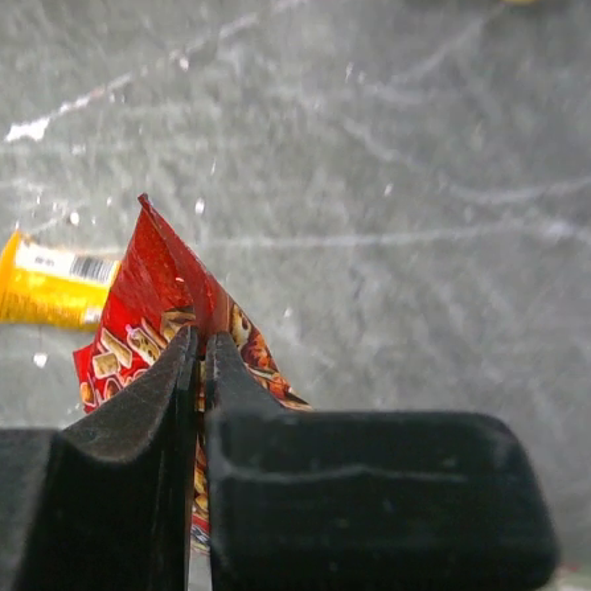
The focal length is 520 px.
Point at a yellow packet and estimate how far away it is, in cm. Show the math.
Position in the image: (53, 287)
Opposite edges: (41, 323), (63, 250)
Span in the image = sqrt((63 - 41)^2 + (323 - 250)^2) = 76 px
True span ≈ 5.3 cm
Depth = focal length * true span / span in the image = 520 * 5.3 / 76 = 36.3 cm
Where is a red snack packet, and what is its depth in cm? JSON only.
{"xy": [161, 291], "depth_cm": 15.9}
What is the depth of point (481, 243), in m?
0.341
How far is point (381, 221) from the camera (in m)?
0.353
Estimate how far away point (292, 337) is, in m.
0.352
